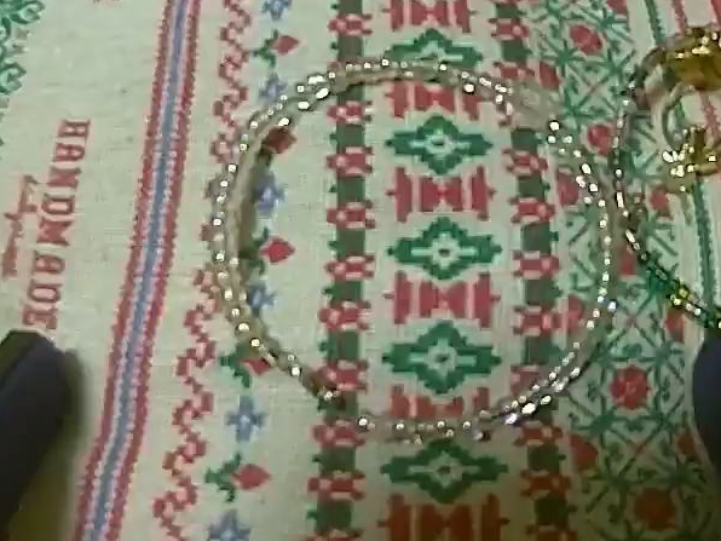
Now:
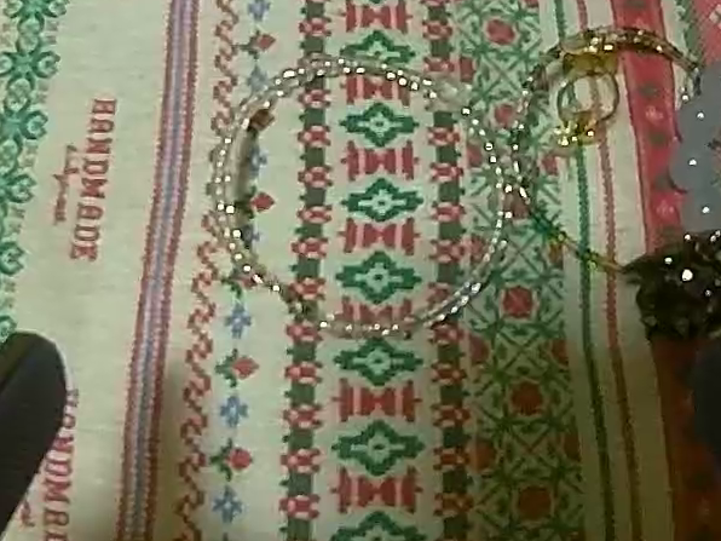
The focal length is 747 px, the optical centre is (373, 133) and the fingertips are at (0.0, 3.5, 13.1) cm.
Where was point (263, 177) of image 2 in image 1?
[279, 216]
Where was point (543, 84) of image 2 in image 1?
[643, 102]
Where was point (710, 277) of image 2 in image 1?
out of view
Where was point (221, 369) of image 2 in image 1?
[215, 479]
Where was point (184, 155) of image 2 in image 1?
[173, 191]
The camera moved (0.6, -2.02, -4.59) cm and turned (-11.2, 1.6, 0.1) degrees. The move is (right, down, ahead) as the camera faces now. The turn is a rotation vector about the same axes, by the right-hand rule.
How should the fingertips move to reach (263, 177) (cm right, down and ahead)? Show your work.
Same point in image 1: (279, 216)
Lens distortion: small
Corrected for the turn = (279, 216) rotated by (11.2, -1.6, -0.1) degrees = (258, 70)
Shift in y = 70 - 177 = -107 px
Pixels from centre = 70 - 133 = -63 px
Depth = (focal length · move down - pixels from centre · move ahead) / shift = (747 · (-2.02) - (-63) · (-4.59)) / (-107) = (-1508.94 - 289.17) / (-107) = -1798.11 / (-107) = 16.8 cm
Right of the camera = (x - centre x) · depth / focal length = (263 - 373) · 16.8 / 747 = -2.5 cm
Down from the camera = (y - centre y) · depth / focal length = (177 - 133) · 16.8 / 747 = 1.0 cm
Offset = (right, down, depth) - fingertips = (-2.5, 1.0, 16.8) - (0.0, 3.5, 13.1) = (-2.5, -2.5, 3.7) cm
Between the fingers? no
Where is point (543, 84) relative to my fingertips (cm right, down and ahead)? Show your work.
Same point in image 1: (643, 102)
Lens distortion: small
Corrected for the turn = (643, 102) rotated by (11.2, -1.6, -0.1) degrees = (627, -47)
Shift in y = -47 - 84 = -131 px
Pixels from centre = -47 - 133 = -180 px
Depth = (focal length · move down - pixels from centre · move ahead) / shift = (747 · (-2.02) - (-180) · (-4.59)) / (-131) = (-1508.94 - 826.2) / (-131) = -2335.14 / (-131) = 17.8 cm
Right of the camera = (x - centre x) · depth / focal length = (543 - 373) · 17.8 / 747 = 4.1 cm
Down from the camera = (y - centre y) · depth / focal length = (84 - 133) · 17.8 / 747 = -1.2 cm
Offset = (right, down, depth) - fingertips = (4.1, -1.2, 17.8) - (0.0, 3.5, 13.1) = (4.1, -4.7, 4.7) cm
Between the fingers? no
